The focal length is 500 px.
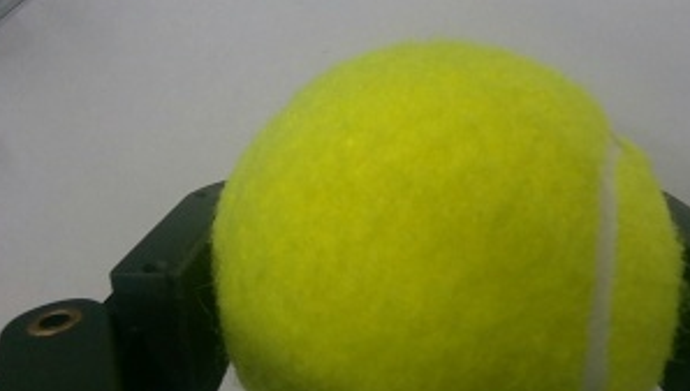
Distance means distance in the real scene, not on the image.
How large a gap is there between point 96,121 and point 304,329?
0.21 m

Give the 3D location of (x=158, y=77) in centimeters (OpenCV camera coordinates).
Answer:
(-8.3, -5.3, 23.5)

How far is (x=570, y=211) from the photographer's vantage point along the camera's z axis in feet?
0.20

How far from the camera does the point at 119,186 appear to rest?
0.21 meters

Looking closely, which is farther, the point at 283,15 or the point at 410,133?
the point at 283,15

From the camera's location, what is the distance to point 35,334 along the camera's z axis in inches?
2.77

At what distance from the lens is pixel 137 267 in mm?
74

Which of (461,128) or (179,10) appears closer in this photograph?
(461,128)

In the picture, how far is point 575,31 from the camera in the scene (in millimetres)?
173

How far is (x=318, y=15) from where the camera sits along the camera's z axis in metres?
0.22

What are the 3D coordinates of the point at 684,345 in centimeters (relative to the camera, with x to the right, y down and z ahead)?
(5.3, 2.3, 7.3)

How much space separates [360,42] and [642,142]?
111 mm

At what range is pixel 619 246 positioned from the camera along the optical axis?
0.06 meters

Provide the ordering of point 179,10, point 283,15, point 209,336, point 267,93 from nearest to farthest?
point 209,336 < point 267,93 < point 283,15 < point 179,10

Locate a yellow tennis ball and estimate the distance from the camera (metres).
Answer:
[441, 276], 0.058 metres

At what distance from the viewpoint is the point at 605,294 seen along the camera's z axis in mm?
60

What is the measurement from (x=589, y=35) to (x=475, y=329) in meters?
0.15
